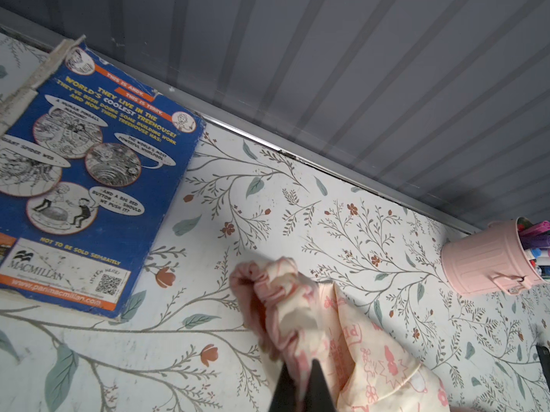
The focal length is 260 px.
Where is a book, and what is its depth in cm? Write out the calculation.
Location: (50, 202)
Edges: (5, 287), (106, 61)
Apparent span = √((106 - 5)² + (287 - 61)²) = 248 px
Actual span ≈ 19.2 cm
Distance from the camera = focal length · actual span / apparent span = 260 · 19.2 / 248 = 20.1 cm
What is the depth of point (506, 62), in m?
0.28
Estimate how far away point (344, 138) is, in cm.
38.5
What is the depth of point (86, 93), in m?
0.22
